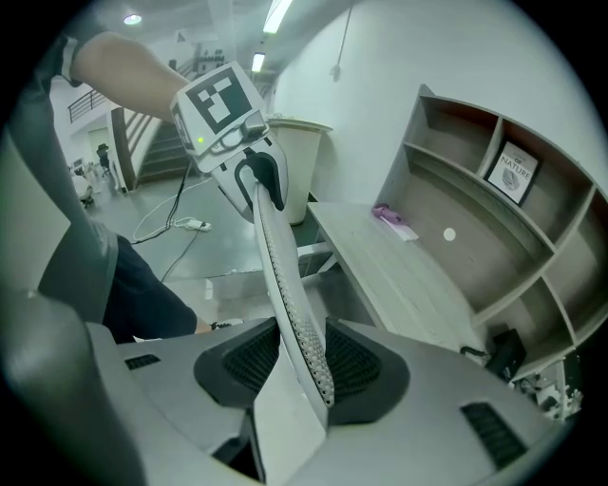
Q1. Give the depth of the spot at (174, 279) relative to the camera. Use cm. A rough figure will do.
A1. 67 centimeters

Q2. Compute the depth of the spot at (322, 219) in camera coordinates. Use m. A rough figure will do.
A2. 0.53 meters

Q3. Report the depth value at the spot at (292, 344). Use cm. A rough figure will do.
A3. 9 centimeters

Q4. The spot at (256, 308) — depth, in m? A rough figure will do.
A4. 0.84 meters

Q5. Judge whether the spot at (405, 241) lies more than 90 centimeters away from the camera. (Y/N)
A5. N

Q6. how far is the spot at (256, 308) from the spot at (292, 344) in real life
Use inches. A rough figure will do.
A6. 34 inches

